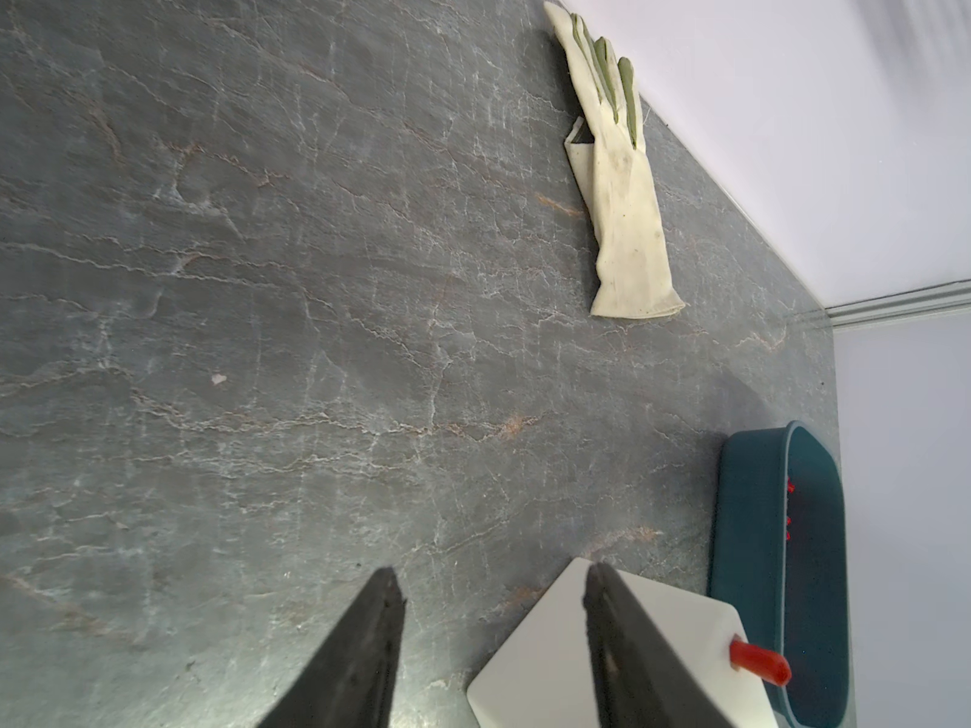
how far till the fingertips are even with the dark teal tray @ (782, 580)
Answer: 159 mm.
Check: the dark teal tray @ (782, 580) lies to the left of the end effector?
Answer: No.
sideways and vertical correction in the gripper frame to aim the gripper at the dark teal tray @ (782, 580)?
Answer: 241 mm right / 213 mm down.
